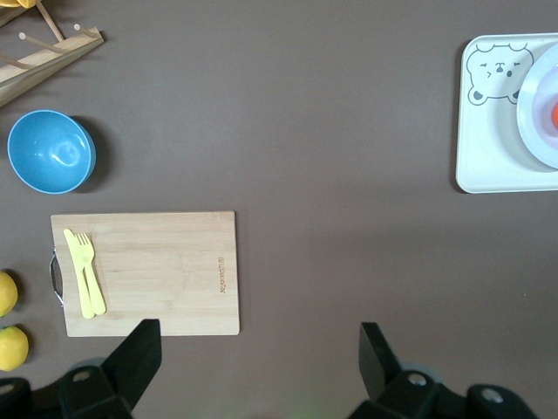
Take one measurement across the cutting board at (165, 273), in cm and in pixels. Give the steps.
Real size ≈ 32.2 cm
Opposite edges: (62, 275), (236, 273)
Size in the image = √((236 - 62)² + (275 - 273)²) = 174 px
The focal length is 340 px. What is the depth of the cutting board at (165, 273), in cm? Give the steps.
Depth = focal length × real size / size in the image = 340 × 32.2 / 174 = 62.9 cm
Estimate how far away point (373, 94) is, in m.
0.585
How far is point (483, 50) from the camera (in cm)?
57.3
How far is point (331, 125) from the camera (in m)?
0.593
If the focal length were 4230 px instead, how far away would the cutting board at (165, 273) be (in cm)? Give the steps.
Depth = focal length × real size / size in the image = 4230 × 32.2 / 174 = 782.8 cm
